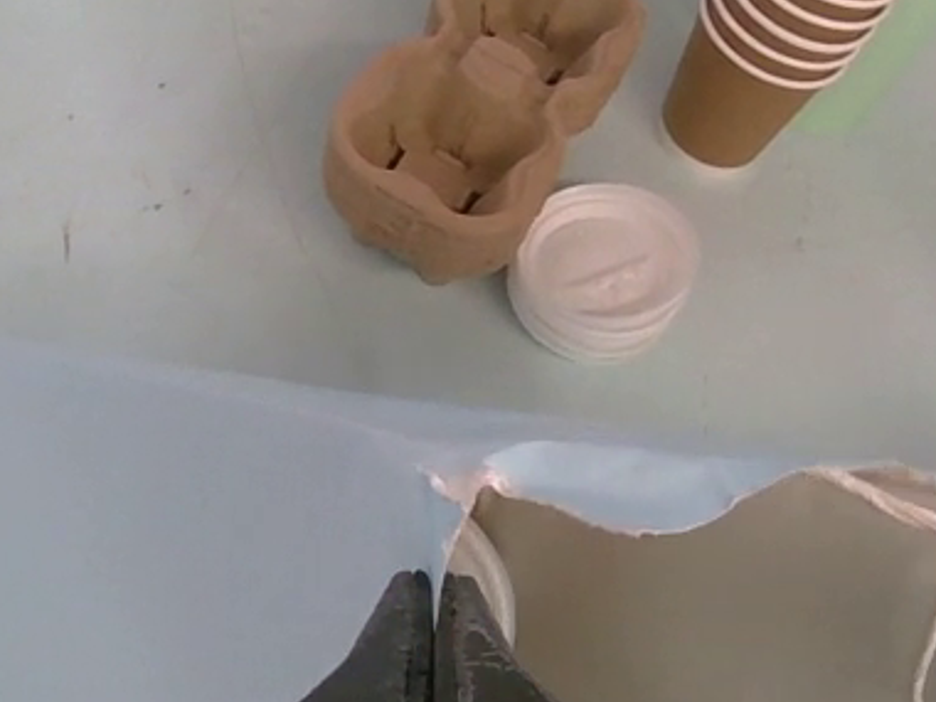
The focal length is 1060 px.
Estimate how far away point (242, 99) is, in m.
0.583
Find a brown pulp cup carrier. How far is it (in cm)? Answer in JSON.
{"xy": [459, 114], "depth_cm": 53.9}
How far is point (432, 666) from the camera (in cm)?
11.1
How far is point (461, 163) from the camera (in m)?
0.554
